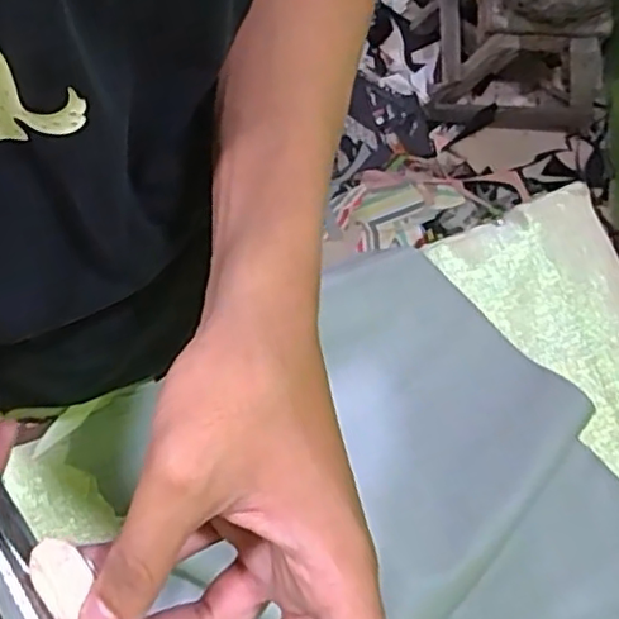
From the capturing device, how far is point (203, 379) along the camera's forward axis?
0.805 feet

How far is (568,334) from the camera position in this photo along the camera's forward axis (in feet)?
2.112

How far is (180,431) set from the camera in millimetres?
237

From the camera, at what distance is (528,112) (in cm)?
146.2

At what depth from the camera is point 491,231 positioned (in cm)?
66.8

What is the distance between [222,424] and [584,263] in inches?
19.20

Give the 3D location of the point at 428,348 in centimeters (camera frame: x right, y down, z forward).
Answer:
(9.4, 2.8, 65.9)

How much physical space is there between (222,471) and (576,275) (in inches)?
19.11

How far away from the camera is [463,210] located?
4.565 ft

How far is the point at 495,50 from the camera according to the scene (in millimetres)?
1205

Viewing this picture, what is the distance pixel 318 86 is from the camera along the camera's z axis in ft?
1.041

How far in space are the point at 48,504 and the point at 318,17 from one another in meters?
0.426

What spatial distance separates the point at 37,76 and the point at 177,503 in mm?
146

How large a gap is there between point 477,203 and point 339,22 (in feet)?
3.643

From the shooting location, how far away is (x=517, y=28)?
3.776 feet

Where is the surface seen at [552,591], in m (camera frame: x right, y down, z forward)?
(0.167, 0.194, 0.607)

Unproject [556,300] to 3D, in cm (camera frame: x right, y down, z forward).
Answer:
(19.4, -1.3, 65.0)
